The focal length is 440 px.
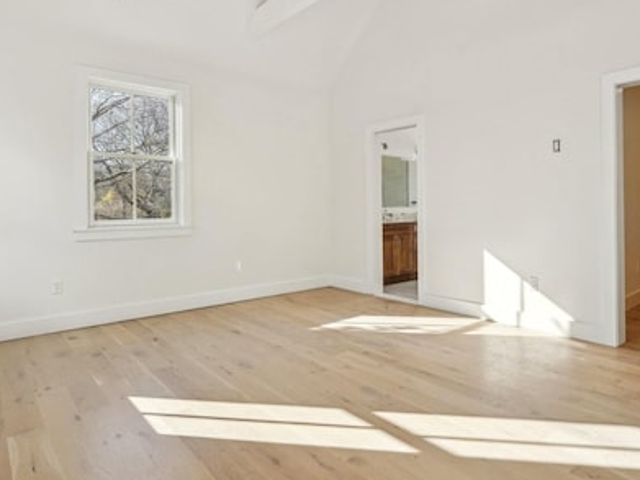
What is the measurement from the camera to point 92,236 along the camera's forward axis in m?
4.61

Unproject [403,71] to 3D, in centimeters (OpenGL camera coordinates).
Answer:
(98, 195, -488)

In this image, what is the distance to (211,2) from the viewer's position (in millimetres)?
4506

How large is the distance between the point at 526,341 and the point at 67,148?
4.41 m

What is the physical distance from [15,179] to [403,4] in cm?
414

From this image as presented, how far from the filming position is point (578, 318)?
11.3 feet

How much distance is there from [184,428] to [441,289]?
2.99 m

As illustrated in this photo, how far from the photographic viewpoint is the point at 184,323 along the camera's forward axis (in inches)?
181

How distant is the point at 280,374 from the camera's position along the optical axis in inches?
123

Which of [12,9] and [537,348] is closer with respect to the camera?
[537,348]

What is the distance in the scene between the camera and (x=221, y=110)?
5.30m

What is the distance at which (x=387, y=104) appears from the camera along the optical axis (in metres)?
5.15

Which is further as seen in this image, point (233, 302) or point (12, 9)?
point (233, 302)

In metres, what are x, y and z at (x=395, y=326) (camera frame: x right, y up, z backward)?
(0.73, -0.80, -4.11)

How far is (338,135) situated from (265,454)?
4620 millimetres

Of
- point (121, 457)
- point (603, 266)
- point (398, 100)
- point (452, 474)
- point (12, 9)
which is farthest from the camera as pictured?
point (398, 100)

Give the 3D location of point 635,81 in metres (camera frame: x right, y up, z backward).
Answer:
(2.37, 1.19, -2.92)

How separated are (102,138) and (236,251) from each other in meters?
1.81

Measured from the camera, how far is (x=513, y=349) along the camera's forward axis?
10.8 feet

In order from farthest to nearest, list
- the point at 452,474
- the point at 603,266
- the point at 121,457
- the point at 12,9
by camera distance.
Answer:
1. the point at 12,9
2. the point at 603,266
3. the point at 121,457
4. the point at 452,474

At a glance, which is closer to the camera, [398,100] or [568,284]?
[568,284]

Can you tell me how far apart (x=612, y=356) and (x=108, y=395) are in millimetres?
3402

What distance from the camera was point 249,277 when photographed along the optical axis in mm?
5619
